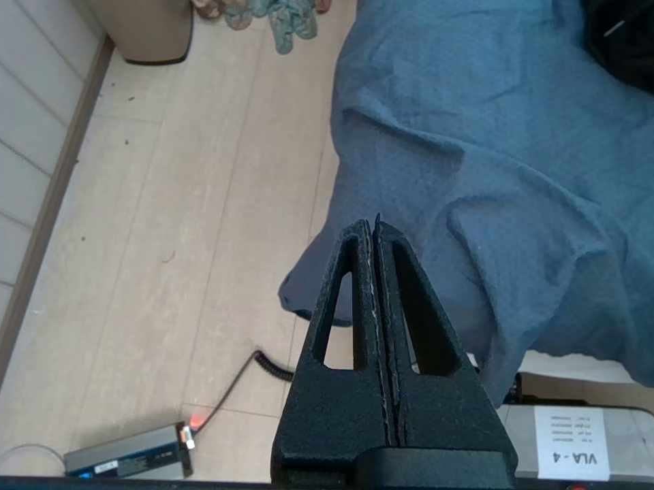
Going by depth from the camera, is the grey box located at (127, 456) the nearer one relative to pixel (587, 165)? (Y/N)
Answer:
N
